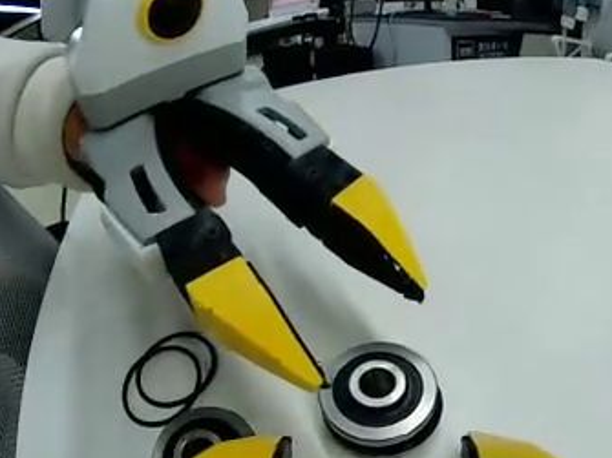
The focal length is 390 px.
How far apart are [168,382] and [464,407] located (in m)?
0.129

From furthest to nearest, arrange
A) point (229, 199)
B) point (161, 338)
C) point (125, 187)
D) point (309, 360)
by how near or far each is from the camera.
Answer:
point (229, 199) > point (161, 338) > point (125, 187) > point (309, 360)

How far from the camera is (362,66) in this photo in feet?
8.027

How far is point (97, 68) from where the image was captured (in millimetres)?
118

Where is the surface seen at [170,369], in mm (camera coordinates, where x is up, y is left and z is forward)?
(-65, 66, 169)

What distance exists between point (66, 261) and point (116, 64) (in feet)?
0.714

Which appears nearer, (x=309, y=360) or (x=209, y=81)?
(x=309, y=360)

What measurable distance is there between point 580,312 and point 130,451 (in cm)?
21.4

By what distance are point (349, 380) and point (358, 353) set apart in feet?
0.044

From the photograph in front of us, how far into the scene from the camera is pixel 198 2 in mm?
127

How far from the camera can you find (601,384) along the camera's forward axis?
113 millimetres

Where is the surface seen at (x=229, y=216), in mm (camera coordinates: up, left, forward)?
(10, 56, 279)

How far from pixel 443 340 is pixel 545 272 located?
0.240 ft

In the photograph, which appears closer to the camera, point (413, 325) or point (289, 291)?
point (413, 325)

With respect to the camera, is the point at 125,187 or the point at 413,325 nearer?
the point at 125,187

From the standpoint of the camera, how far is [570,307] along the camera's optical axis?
0.151 metres

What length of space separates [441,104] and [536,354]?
0.364m

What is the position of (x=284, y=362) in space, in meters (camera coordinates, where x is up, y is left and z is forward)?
(-0.038, 0.007, 0.107)

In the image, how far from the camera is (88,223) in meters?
0.326

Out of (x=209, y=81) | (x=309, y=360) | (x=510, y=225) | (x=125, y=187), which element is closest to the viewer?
(x=309, y=360)

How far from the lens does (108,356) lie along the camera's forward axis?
0.595ft

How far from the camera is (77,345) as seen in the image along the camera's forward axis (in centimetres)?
19.2

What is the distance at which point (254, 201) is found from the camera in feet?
0.955
